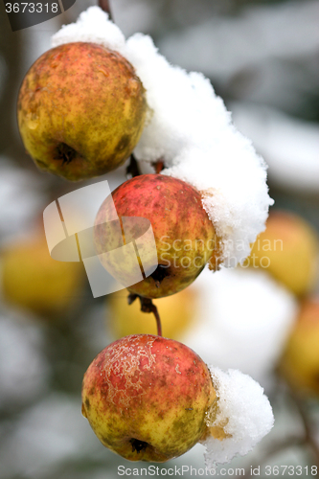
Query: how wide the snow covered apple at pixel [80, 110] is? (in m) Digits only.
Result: 0.059
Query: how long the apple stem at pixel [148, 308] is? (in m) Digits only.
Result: 0.023
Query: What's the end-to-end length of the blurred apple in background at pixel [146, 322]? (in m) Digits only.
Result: 0.067
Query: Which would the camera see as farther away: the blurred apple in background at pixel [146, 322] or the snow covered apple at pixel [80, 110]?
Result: blurred apple in background
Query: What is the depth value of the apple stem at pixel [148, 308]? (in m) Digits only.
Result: 0.288
